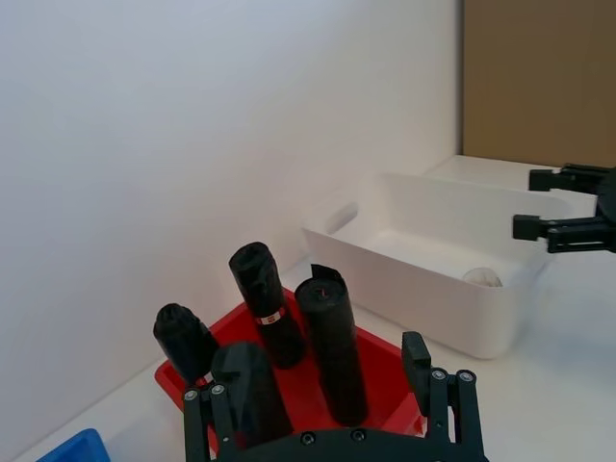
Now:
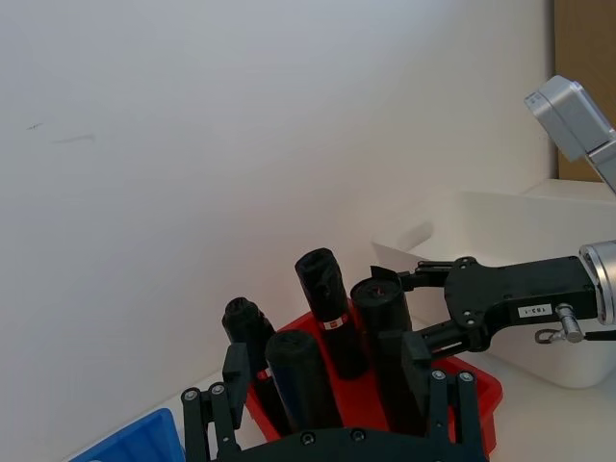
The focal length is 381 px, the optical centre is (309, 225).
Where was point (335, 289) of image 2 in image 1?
[272, 284]
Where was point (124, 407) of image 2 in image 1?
[34, 429]
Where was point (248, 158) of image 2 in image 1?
[166, 141]
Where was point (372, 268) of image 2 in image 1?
[313, 266]
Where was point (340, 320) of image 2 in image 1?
[277, 314]
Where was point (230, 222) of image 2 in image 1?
[149, 214]
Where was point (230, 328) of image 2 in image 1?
[164, 339]
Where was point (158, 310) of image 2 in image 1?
[69, 317]
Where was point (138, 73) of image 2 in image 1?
[17, 37]
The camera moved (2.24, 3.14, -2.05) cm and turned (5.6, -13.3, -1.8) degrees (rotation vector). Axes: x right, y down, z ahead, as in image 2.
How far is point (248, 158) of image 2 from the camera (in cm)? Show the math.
Match in image 1: (166, 141)
Lens distortion: small
Without the rotation = (166, 141) rotated by (-5.6, 13.3, 1.8) degrees = (264, 180)
Parallax in y = 180 - 158 = 22 px
Pixels from centre = 180 - 225 = -45 px
Depth = (focal length * move down - pixels from centre * move ahead) / parallax = (381 * 3.14 - (-45) * (-2.05)) / 22 = (1196.34 - 92.25) / 22 = 1104.09 / 22 = 50.2 cm
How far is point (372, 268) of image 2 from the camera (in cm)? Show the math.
Match in image 1: (313, 266)
Lens distortion: small
Without the rotation = (313, 266) rotated by (-5.6, 13.3, 1.8) degrees = (402, 308)
Parallax in y = 308 - 268 = 40 px
Pixels from centre = 308 - 225 = 83 px
Depth = (focal length * move down - pixels from centre * move ahead) / parallax = (381 * 3.14 - 83 * (-2.05)) / 40 = (1196.34 - (-170.15)) / 40 = 1366.49 / 40 = 34.2 cm
